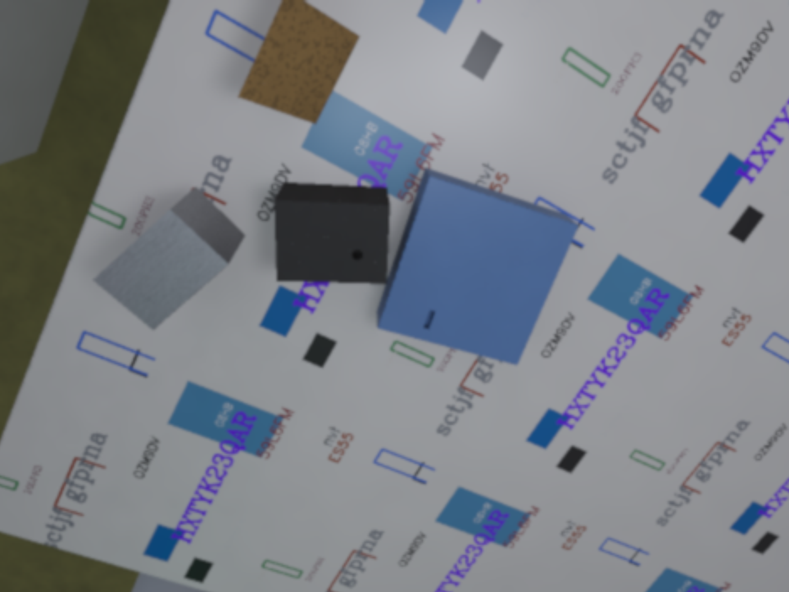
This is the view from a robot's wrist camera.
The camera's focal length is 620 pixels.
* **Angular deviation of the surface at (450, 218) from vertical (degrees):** 90
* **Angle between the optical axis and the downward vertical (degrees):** 22
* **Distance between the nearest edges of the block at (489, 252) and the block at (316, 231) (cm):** 0.7
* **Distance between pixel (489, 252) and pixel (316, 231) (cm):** 12.6
